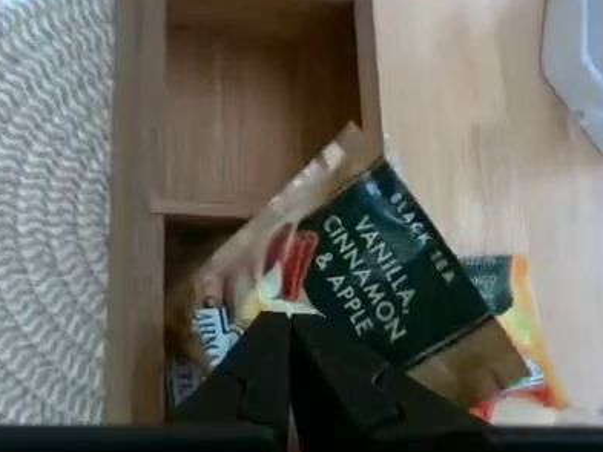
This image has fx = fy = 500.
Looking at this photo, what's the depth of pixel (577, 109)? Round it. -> 30 centimeters
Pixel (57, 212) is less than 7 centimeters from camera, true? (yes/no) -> No
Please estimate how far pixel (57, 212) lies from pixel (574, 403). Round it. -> 27 centimeters
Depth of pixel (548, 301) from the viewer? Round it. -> 27 centimeters
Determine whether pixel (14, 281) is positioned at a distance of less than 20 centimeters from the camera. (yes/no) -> Yes
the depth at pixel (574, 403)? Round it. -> 27 centimeters
